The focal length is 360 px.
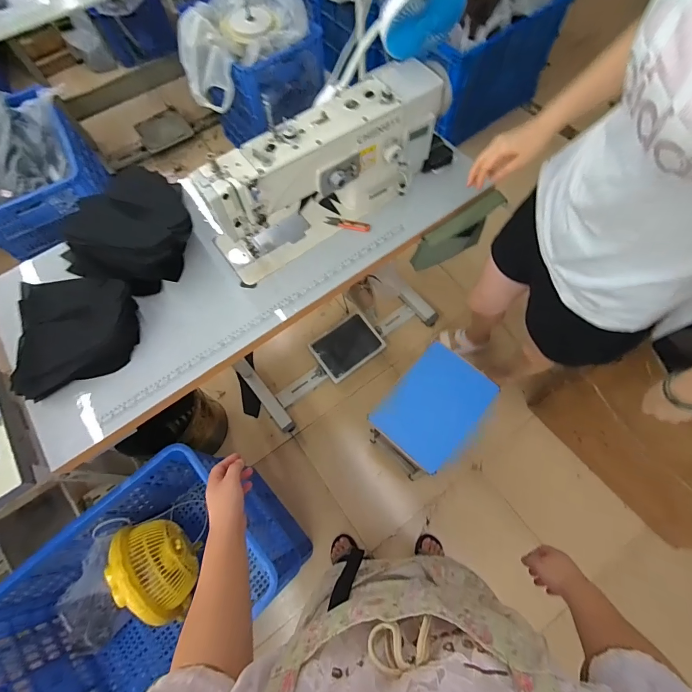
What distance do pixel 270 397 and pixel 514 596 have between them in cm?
108.0

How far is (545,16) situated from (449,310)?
56.15 inches

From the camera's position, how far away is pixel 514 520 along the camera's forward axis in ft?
4.224

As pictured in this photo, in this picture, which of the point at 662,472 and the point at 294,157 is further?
the point at 662,472

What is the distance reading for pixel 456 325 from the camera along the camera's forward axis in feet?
5.073

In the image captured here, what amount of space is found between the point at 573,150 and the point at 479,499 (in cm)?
116.1

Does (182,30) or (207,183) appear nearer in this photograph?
(207,183)

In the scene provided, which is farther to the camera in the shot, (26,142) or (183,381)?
(26,142)

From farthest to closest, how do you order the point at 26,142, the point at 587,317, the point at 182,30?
1. the point at 182,30
2. the point at 26,142
3. the point at 587,317

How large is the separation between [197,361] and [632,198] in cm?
79.8

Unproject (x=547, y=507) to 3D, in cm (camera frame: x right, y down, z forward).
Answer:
(75.4, 60.5, 136.6)

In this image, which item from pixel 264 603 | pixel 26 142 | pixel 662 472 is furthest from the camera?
pixel 26 142

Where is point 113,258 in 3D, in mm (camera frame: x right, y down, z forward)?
(-515, -192, 806)

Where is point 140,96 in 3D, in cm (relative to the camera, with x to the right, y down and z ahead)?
(-113.7, -138.0, 201.4)

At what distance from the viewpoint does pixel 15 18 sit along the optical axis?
1.482m

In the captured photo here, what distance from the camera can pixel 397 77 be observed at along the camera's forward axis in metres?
0.767

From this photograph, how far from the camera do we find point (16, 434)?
2.463 ft

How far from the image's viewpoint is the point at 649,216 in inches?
18.93

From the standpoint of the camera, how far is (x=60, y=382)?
715 millimetres

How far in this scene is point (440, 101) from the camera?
0.810 metres

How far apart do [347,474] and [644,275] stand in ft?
3.693

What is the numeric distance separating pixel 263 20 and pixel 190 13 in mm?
280

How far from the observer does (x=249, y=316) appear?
834 millimetres
